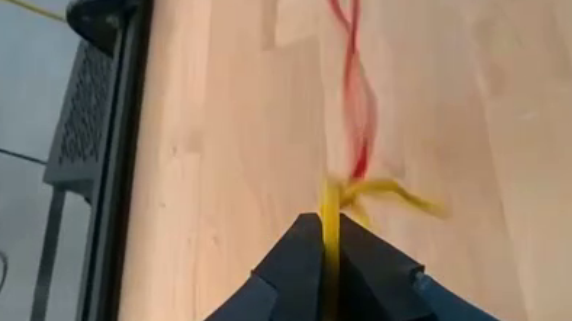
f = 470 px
Where along the depth axis is the spot at pixel (x=397, y=234), counting from the camera? Answer in inches. Roughly is fine.
10in
Please determine how far apart the spot at pixel (x=426, y=214) and the spot at pixel (x=132, y=302) are. Answer in inches. Roughly is fine.
8in
Looking at this photo, what's the depth of the spot at pixel (x=113, y=67)? Answer in inches. Roughly is fine.
15in
Quick one: the spot at pixel (x=132, y=302) or the spot at pixel (x=35, y=205), which is farther out from the camera?
the spot at pixel (x=35, y=205)
